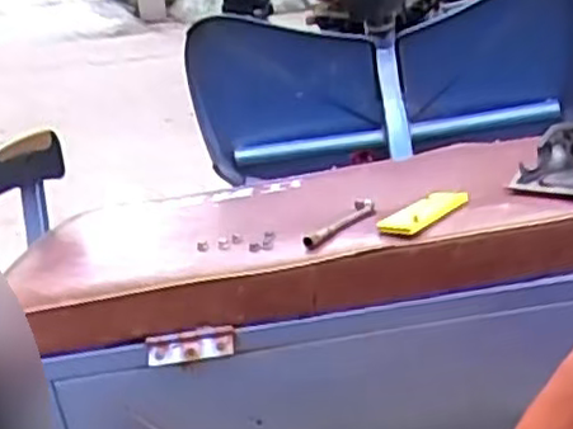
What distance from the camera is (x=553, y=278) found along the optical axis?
65.9 cm

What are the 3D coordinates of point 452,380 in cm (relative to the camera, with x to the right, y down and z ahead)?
(14.7, 14.7, 70.6)

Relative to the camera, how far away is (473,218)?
67.5 cm

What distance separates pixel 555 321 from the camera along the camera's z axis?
67.5 cm

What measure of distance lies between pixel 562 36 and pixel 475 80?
0.487ft

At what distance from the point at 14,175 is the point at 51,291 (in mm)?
197

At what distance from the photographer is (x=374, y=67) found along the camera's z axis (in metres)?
1.290

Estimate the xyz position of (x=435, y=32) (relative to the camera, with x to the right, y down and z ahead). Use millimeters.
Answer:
(229, -282, 1231)

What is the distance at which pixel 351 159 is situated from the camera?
137.8 centimetres

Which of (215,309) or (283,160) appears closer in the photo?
(215,309)

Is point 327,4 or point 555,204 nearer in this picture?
point 555,204

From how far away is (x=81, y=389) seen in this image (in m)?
0.717

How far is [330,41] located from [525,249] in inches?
26.84

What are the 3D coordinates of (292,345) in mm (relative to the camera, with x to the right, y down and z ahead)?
(6, 112, 694)

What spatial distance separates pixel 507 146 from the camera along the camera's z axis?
93.2cm

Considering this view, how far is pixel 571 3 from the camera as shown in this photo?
1.171 metres

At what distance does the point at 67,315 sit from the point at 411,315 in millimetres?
288

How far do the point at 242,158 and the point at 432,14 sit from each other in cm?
42.1

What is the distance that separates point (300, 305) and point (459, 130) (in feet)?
2.454

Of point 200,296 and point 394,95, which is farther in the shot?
point 394,95

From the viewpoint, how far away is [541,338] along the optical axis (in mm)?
685
